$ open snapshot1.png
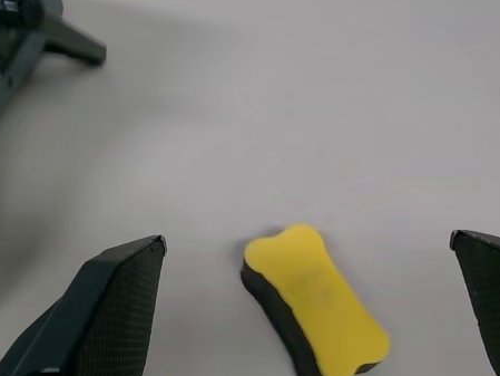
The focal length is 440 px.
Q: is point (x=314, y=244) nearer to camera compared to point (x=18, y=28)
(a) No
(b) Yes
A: (a)
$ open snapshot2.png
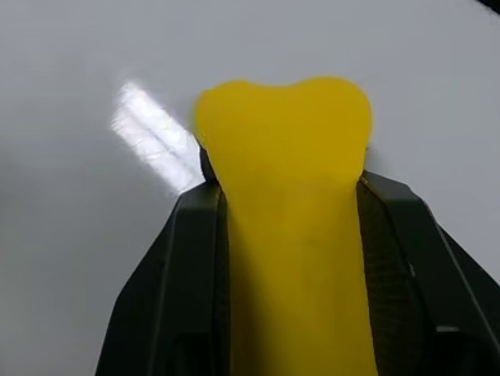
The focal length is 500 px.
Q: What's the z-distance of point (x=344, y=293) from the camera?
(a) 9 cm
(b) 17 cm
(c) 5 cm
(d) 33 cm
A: (a)
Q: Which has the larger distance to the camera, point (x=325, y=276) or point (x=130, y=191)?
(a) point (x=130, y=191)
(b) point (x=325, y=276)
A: (a)
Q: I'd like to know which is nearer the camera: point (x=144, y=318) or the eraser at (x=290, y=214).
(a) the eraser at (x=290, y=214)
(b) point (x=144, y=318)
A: (b)
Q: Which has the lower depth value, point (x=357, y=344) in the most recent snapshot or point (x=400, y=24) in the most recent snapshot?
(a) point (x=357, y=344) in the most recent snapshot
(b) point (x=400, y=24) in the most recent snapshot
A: (a)
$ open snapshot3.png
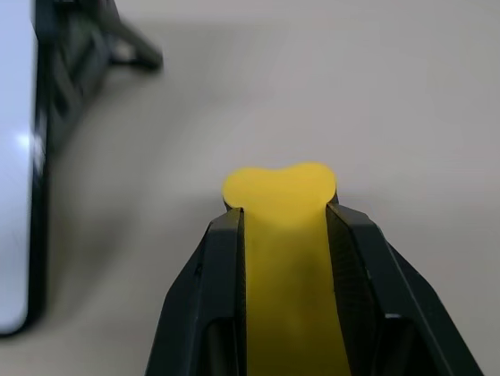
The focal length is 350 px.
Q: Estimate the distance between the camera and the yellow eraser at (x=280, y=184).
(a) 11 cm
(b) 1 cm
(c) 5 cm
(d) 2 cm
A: (a)
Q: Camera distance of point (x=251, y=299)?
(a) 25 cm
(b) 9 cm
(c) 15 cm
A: (b)
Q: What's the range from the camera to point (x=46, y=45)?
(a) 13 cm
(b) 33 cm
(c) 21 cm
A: (a)
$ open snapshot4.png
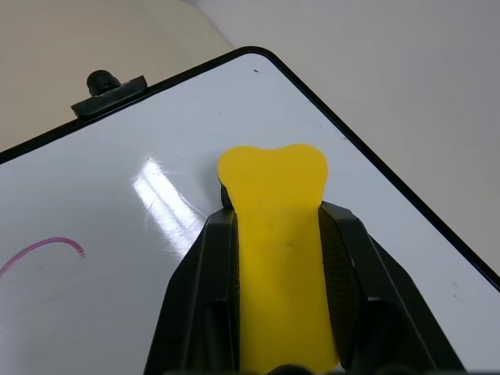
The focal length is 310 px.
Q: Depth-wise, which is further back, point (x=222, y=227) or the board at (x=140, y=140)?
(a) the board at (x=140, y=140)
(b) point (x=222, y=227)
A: (a)
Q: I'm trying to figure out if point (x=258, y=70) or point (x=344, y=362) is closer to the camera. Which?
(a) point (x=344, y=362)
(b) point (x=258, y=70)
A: (a)
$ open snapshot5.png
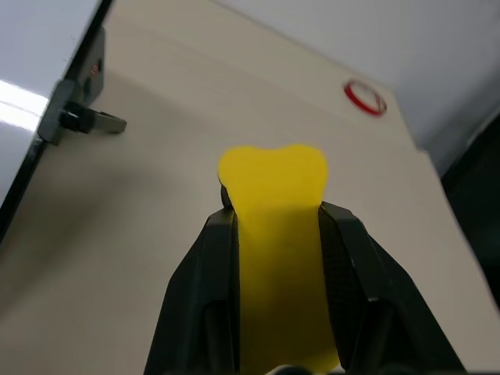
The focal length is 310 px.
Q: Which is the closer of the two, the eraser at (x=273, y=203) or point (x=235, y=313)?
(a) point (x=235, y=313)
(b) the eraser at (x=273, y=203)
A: (a)
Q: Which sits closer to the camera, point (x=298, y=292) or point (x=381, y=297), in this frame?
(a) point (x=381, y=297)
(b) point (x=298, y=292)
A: (a)
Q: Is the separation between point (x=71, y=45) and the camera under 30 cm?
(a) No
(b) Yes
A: (b)
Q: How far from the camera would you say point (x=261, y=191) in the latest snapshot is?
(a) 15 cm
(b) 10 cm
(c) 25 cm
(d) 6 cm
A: (b)
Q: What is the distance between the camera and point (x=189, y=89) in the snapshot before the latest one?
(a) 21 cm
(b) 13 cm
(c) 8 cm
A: (b)
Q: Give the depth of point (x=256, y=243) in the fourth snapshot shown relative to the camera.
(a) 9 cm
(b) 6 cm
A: (a)
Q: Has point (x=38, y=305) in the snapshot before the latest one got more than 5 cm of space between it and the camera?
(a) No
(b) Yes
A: (b)
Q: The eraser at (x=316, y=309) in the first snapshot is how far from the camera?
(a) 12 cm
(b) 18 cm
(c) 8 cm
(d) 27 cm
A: (b)
